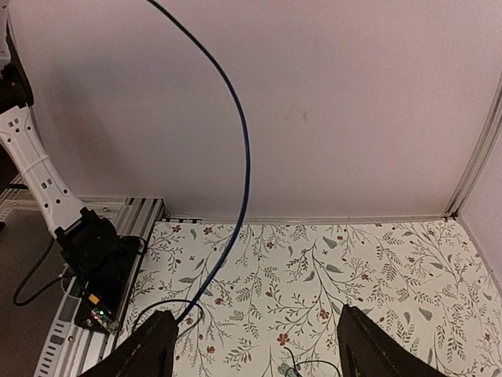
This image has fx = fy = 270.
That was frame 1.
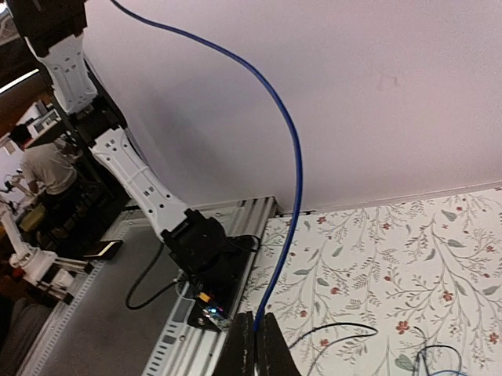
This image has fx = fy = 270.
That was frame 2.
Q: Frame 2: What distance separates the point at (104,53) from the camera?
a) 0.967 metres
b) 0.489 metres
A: b)
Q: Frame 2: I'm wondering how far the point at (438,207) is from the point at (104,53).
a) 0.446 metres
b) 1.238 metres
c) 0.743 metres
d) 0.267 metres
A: c)
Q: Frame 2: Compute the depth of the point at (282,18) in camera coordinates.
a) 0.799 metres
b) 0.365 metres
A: b)
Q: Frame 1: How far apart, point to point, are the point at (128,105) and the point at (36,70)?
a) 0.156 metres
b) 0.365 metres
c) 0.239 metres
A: c)
